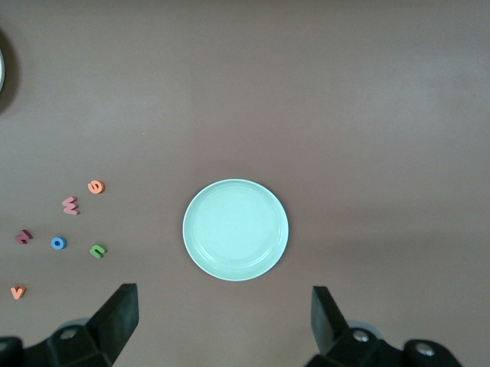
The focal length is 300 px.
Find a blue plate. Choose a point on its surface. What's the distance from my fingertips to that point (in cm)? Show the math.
Where the fingertips would meet: pixel (227, 292), depth ≈ 16.4 cm
Blue plate: pixel (235, 229), depth ≈ 57.7 cm
Ahead = object depth - fingertip depth = 57.7 - 16.4 = 41.3 cm
Right of the fingertips ≈ -1.2 cm
Down from the fingertips ≈ 2.8 cm
Distance = sqrt(ahead^2 + right^2 + down^2) = sqrt(41.3^2 + (-1.2)^2 + 2.8^2) = 41.4 cm
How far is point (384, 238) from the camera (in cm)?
57.9
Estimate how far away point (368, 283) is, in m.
0.592
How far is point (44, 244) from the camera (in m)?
0.590
